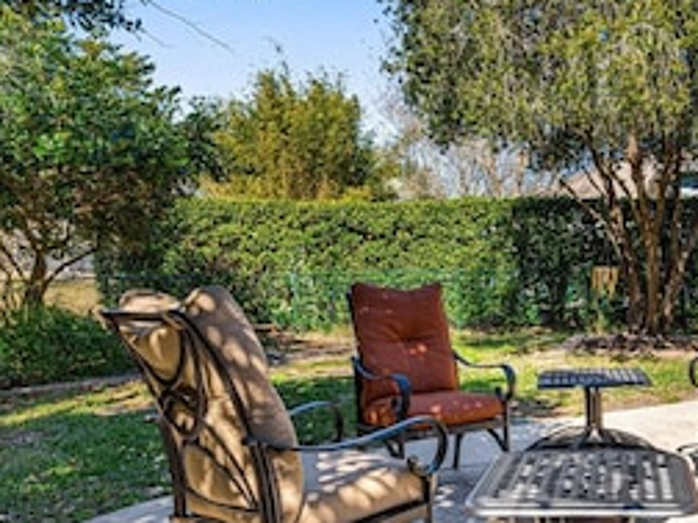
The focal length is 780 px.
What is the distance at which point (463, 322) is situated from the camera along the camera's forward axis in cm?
1223

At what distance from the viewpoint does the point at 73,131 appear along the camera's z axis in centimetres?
862

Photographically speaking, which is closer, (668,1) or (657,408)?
(657,408)

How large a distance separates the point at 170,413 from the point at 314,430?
3.56m

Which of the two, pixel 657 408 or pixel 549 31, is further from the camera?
pixel 549 31

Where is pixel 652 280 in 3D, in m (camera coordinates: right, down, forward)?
(4.05, 0.26, 9.87)

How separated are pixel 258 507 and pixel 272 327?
9.77 metres

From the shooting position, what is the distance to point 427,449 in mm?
5374

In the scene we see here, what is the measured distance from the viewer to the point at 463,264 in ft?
40.3

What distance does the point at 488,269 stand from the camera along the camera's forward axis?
12025 millimetres

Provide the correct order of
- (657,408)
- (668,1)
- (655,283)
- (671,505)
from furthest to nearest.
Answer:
(655,283) > (668,1) > (657,408) > (671,505)

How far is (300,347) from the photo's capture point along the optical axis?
11645 mm

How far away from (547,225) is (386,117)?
50.7 feet

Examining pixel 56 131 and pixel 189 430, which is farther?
pixel 56 131

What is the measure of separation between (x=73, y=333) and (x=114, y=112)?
8.43 feet

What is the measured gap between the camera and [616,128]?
26.7 feet

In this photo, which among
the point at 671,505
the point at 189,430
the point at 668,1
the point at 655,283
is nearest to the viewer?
the point at 671,505

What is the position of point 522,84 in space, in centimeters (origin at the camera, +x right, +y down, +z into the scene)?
(192, -196, 845)

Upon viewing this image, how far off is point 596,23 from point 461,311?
5.57 m

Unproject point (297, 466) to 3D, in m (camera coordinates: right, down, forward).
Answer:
(-0.14, 0.69, 2.78)

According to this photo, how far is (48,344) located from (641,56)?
704 centimetres

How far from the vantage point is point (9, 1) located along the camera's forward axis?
4193 millimetres

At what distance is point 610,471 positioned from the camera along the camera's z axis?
2.68 metres
